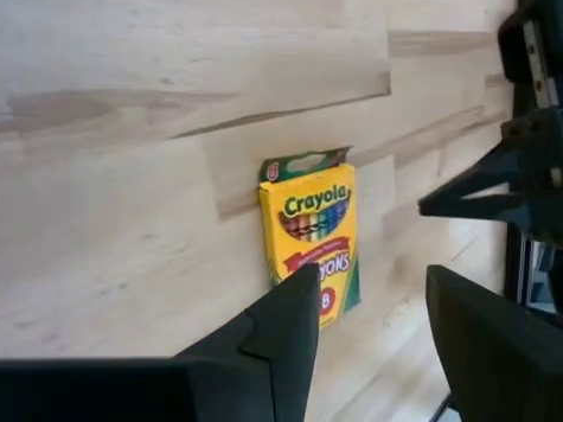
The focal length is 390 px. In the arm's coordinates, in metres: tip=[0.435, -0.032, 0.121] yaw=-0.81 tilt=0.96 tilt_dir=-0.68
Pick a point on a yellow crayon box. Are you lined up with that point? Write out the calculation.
Yellow crayon box: at (307, 186)
Going straight down, the gripper lands at: (171, 223)
Offset right in the image ≈ 0.073 m
Offset up in the image ≈ 0.007 m
Image right, in the arm's axes = (cos(yaw), sin(yaw)) = (cos(-0.81), sin(-0.81)) = (0.689, -0.724)
Image up, in the arm's axes = (-sin(yaw), cos(yaw)) = (0.724, 0.689)
Move = offset right · image right + offset up · image up = 0.073 · (0.689, -0.724) + 0.007 · (0.724, 0.689) = (0.055, -0.048) m
New position = tip + move = (0.435, -0.032) + (0.055, -0.048) = (0.490, -0.080) m
Length of the move = √(0.055² + (-0.048)²) = 0.073 m
Lined up (within 0.02 m)? 0.073 ≥ 0.02, so no
